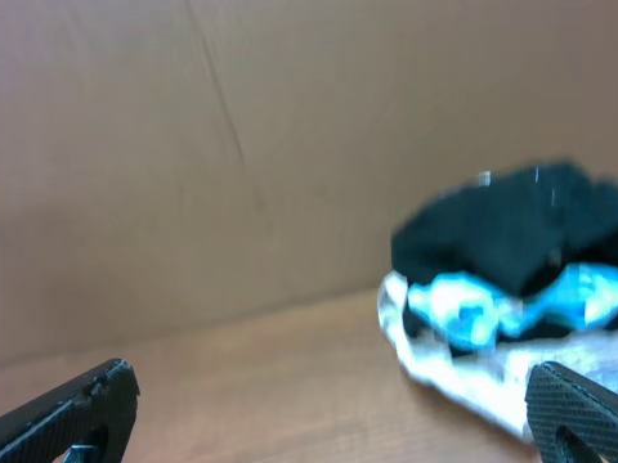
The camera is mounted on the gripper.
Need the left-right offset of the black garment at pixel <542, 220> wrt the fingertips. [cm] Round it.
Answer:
Right by 20 centimeters.
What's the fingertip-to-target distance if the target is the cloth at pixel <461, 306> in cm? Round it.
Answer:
31 centimeters.
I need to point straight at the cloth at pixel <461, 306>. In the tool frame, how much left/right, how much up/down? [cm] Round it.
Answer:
Right by 12 centimeters; down by 15 centimeters.
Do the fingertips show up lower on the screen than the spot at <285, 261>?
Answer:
Yes.
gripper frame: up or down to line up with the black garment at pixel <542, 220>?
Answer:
Down.
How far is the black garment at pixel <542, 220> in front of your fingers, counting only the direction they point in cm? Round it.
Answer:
29 centimeters.
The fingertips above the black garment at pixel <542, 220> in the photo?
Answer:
No.
